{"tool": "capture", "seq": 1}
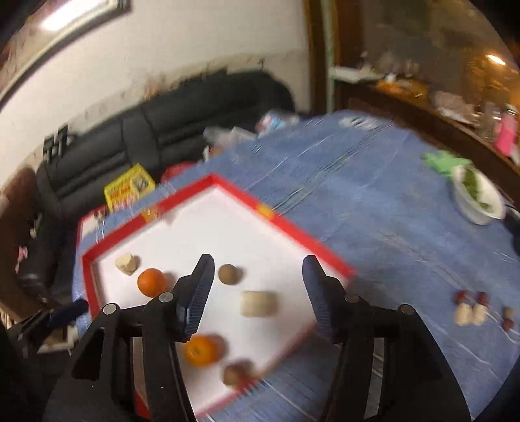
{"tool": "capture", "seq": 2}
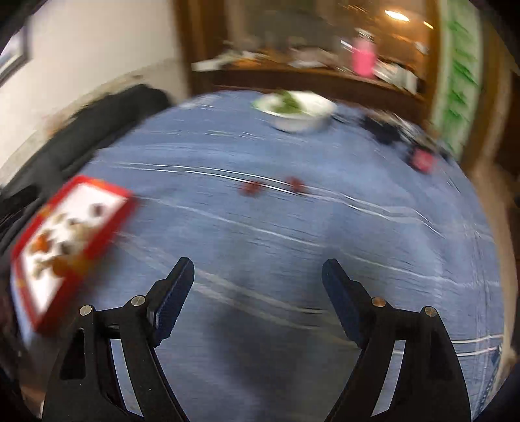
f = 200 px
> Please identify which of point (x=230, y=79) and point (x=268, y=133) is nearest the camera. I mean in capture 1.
Between point (x=230, y=79) and point (x=268, y=133), the one that comes first in depth is point (x=268, y=133).
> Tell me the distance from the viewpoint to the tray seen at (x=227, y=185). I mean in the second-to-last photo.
Seen from the camera, the tray seen at (x=227, y=185) lies at a depth of 30.2 cm.
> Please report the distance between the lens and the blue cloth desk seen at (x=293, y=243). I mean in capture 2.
Measured from the camera, the blue cloth desk seen at (x=293, y=243) is 19.6 cm away.
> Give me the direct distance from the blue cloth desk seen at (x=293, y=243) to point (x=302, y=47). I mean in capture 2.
In the real scene, the blue cloth desk seen at (x=293, y=243) and point (x=302, y=47) are separated by 100.4 cm, point to point.
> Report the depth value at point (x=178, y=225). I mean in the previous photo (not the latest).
The estimated depth of point (x=178, y=225) from the camera is 27.7 cm.
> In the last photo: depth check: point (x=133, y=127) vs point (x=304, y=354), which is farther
Comparing point (x=304, y=354) and point (x=133, y=127), the more distant object is point (x=133, y=127).
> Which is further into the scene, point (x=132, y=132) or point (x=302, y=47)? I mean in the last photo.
Between point (x=132, y=132) and point (x=302, y=47), the one lying at greater depth is point (x=302, y=47).
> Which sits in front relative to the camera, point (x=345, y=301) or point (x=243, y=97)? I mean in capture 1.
Between point (x=345, y=301) and point (x=243, y=97), the lens is nearest to point (x=345, y=301).
